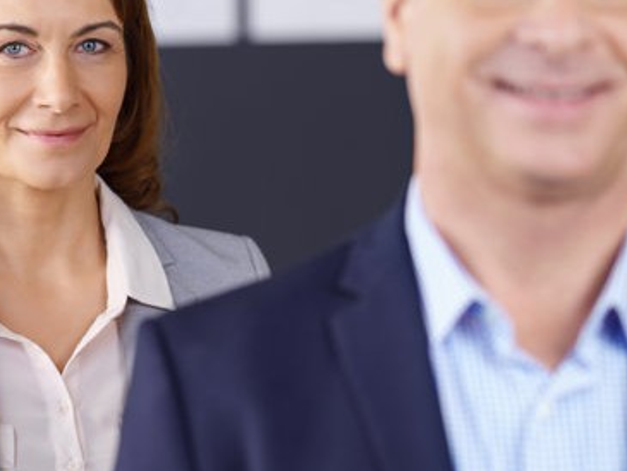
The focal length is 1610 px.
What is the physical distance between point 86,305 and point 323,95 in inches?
72.1

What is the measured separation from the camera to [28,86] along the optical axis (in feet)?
6.04

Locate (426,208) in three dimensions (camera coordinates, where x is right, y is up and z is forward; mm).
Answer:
(75, 18, 1088)

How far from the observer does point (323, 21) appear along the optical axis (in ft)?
12.2

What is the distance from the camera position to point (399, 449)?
1040mm

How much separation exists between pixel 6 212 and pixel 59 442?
0.30 metres

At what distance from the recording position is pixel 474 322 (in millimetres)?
1101

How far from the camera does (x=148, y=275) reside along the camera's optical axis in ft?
6.42

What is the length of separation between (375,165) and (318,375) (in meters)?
2.67

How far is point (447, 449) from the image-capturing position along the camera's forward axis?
1.05 meters

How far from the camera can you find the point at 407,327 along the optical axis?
1082 mm

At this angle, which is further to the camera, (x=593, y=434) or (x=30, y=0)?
(x=30, y=0)

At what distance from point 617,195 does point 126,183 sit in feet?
3.94

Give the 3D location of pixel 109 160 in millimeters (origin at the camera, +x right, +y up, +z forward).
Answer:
(-273, 100, 2136)

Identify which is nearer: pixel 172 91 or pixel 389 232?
pixel 389 232

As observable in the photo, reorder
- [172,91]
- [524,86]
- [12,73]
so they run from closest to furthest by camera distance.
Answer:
[524,86] < [12,73] < [172,91]

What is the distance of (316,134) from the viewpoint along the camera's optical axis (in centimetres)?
370

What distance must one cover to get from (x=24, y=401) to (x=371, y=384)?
34.3 inches

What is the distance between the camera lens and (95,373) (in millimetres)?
1887

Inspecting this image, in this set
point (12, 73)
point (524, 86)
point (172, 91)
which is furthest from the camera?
point (172, 91)

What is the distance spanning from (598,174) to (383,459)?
0.22m

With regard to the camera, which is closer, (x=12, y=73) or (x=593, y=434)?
(x=593, y=434)

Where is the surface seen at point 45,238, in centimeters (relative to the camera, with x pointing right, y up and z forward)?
(-33, 0, 196)
